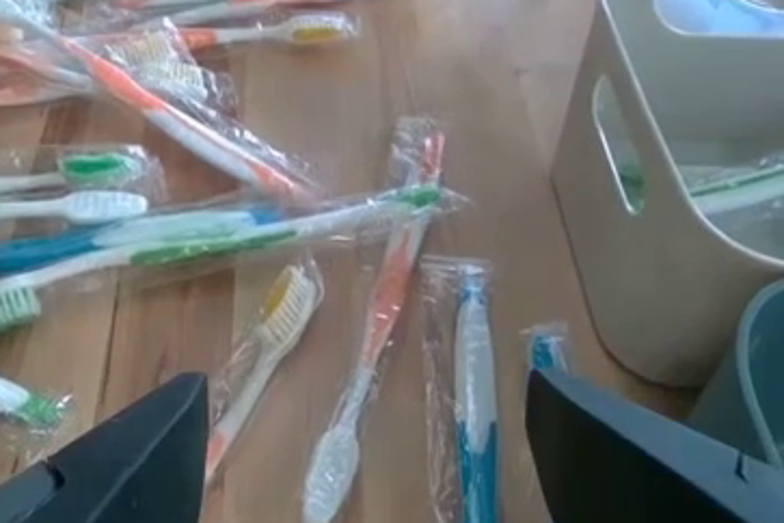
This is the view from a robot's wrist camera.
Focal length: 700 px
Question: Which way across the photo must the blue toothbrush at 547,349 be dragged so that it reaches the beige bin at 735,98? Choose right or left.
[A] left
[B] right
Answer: [B]

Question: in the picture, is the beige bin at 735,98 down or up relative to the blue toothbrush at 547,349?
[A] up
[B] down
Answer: [A]

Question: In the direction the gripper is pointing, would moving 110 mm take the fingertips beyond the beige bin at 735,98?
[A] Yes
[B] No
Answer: [B]

